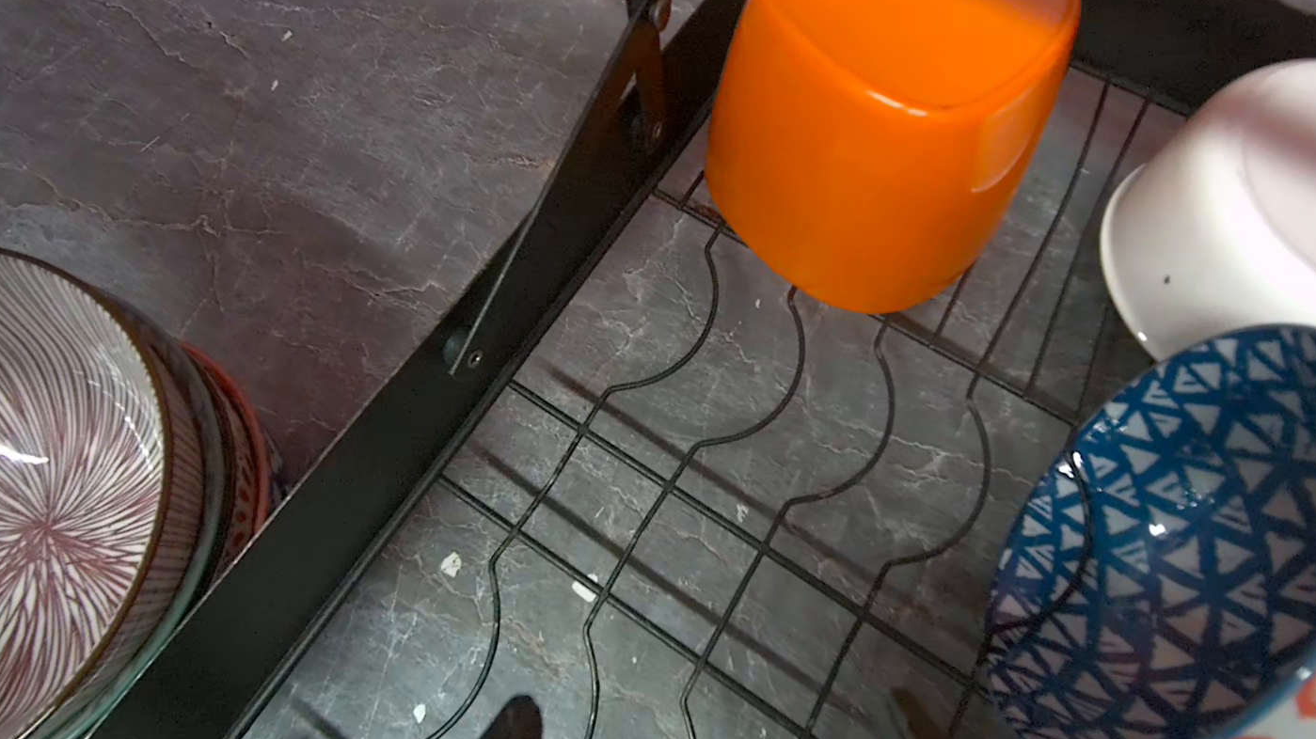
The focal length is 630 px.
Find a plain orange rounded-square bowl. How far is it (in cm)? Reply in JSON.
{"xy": [903, 41], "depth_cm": 17.1}
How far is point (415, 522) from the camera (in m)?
0.23
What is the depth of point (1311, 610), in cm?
16.2
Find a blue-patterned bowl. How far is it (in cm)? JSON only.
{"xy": [1166, 625], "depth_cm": 19.1}
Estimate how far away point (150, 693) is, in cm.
14.2
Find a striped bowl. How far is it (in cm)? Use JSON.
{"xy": [7, 461], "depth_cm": 17.0}
